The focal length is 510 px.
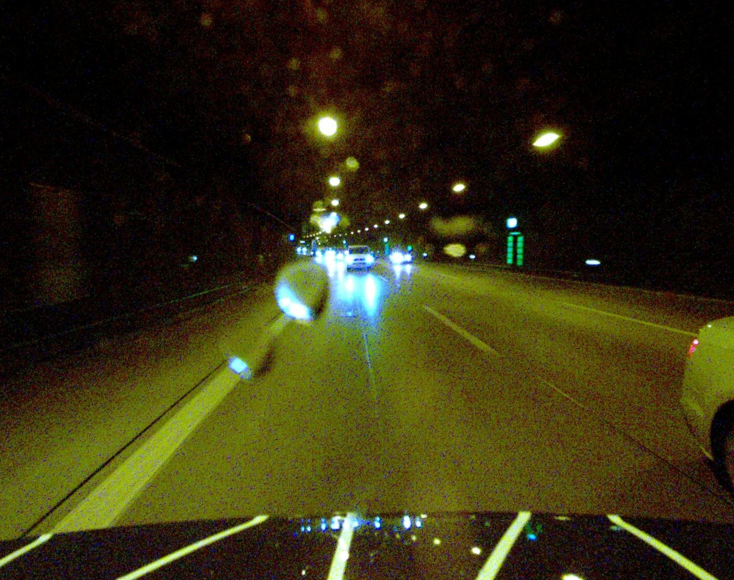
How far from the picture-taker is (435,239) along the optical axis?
57.5 metres

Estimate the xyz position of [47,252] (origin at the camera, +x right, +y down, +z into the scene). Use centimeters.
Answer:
(-555, -65, 871)

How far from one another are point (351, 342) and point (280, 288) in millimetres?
14953

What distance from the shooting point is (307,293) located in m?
20.1

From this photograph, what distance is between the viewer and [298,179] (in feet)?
80.9

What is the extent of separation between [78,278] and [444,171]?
1598cm

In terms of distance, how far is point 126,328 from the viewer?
1093 centimetres

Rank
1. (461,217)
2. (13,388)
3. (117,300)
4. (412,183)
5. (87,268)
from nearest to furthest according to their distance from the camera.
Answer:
(13,388) < (87,268) < (117,300) < (412,183) < (461,217)

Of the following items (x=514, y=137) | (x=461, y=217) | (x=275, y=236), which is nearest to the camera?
(x=514, y=137)

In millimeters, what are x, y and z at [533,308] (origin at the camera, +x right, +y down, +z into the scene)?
(4250, 464, 13202)

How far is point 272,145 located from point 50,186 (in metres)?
8.64

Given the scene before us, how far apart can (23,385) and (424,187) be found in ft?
78.0

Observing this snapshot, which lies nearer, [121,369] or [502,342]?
[121,369]

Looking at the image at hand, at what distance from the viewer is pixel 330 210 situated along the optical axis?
45372mm

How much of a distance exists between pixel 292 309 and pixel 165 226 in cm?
434

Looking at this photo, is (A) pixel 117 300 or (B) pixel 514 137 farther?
(B) pixel 514 137

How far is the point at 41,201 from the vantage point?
27.7 feet

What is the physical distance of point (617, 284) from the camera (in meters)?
18.8

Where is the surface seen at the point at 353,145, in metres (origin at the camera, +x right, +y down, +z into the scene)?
(-0.46, -4.76, 16.60)

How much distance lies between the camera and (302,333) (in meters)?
10.6

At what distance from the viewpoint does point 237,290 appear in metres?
21.2

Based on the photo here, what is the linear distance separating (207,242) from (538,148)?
12.1 meters

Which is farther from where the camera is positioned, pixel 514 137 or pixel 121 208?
pixel 514 137
